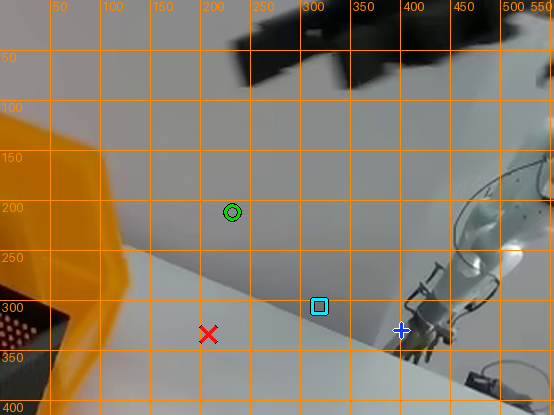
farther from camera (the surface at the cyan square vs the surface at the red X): surface at the cyan square
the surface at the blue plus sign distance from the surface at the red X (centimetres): 143
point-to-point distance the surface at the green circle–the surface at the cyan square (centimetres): 10
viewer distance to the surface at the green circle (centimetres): 84
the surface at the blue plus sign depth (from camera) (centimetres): 210
